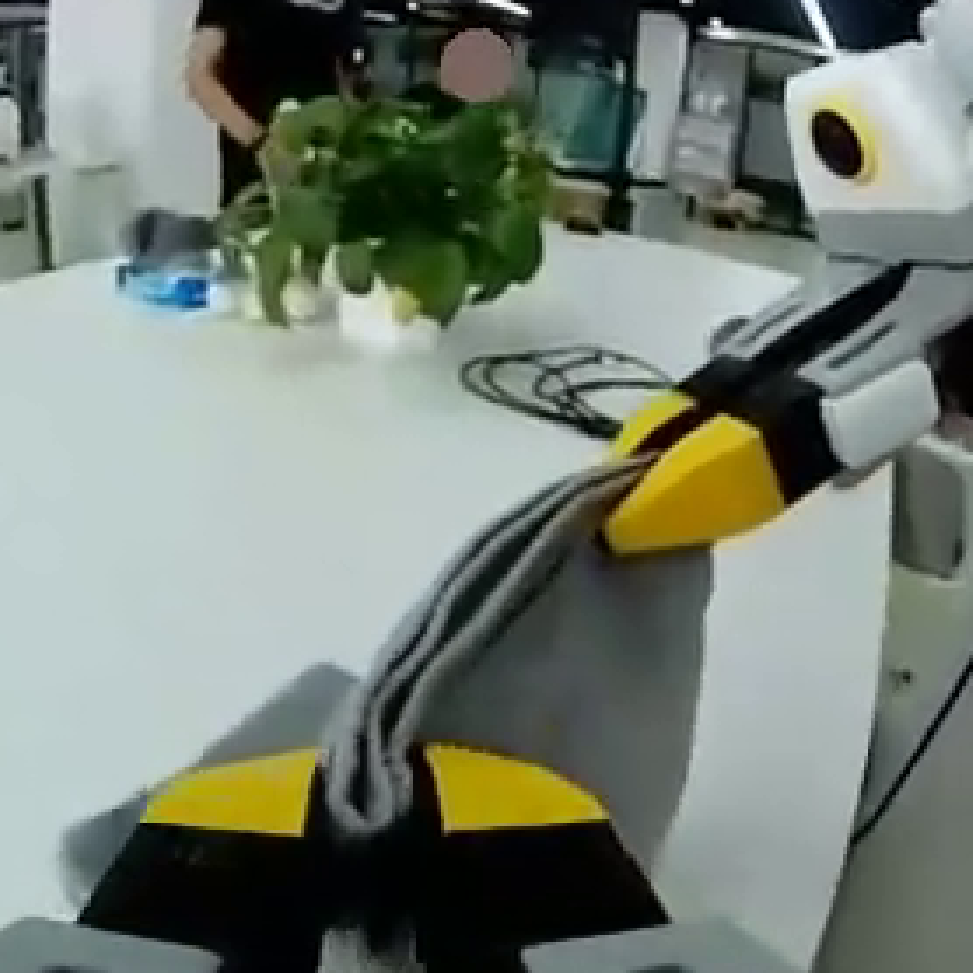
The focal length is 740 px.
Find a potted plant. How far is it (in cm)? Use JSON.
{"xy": [400, 194], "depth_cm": 71.3}
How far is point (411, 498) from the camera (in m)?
0.546
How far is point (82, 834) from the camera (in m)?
0.253
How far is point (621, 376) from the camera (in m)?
0.820
